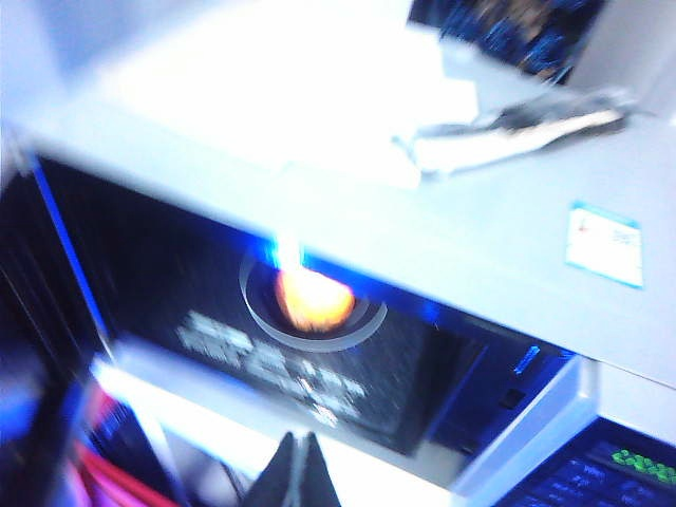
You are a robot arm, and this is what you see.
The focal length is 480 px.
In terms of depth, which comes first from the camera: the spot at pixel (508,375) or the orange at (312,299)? the spot at pixel (508,375)
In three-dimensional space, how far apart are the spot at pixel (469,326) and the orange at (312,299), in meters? 0.197 meters
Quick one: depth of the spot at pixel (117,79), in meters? 0.333 meters
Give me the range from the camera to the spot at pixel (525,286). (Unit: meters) 0.268 meters
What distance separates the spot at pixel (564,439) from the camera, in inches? 10.1 inches
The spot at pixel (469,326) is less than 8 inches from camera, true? no
